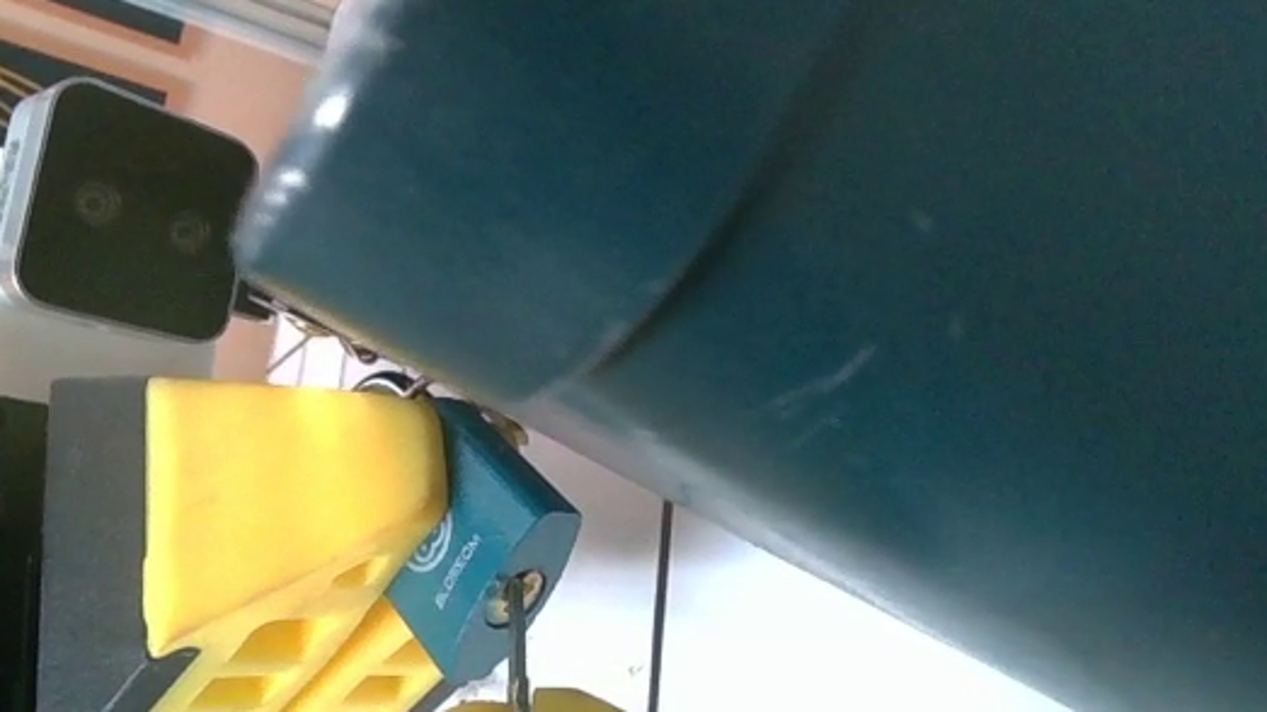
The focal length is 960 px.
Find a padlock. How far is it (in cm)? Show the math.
Pixel: (509, 526)
Opposite edges: (453, 680), (512, 443)
Span in the image = sqrt((512 - 453)^2 + (680 - 443)^2) = 244 px
Real span: about 3.0 cm
Depth = focal length * real span / span in the image = 960 * 3.0 / 244 = 11.8 cm
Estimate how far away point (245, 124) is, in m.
0.808
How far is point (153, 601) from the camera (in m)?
0.110
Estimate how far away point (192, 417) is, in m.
0.116
